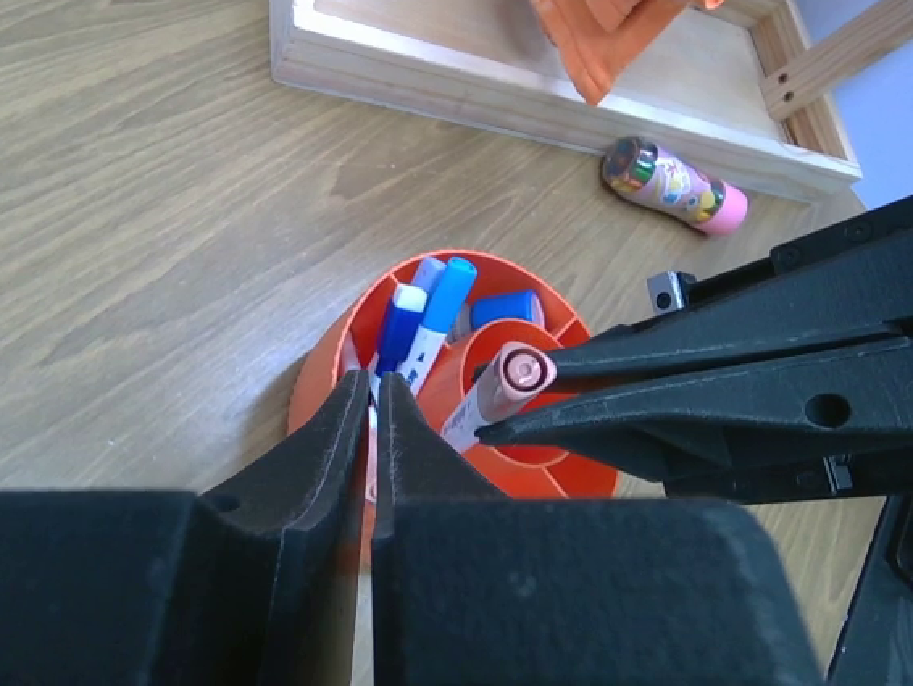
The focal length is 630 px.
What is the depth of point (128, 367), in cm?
31.0
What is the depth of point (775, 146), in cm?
55.1
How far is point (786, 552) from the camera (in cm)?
45.9
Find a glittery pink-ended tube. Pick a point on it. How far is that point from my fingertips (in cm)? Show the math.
Where the fingertips would meet: pixel (373, 386), depth ≈ 14.9 cm
Glittery pink-ended tube: pixel (671, 186), depth ≈ 49.1 cm
Ahead = object depth - fingertip depth = 49.1 - 14.9 = 34.2 cm
Right of the fingertips ≈ 21.8 cm
Down from the fingertips ≈ -11.2 cm
Distance = √(ahead² + right² + down²) = √(34.2² + 21.8² + (-11.2)²) = 42.1 cm
